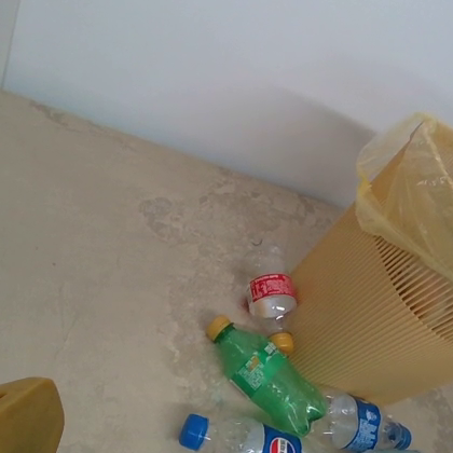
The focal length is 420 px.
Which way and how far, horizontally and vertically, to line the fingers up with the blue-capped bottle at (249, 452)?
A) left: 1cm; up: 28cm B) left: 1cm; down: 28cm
B) left: 1cm; down: 28cm
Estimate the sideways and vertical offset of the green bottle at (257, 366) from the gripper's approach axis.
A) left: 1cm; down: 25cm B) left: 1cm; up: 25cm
A) left: 1cm; down: 25cm
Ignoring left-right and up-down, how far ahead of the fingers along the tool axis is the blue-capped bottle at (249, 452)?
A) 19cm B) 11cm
A) 19cm
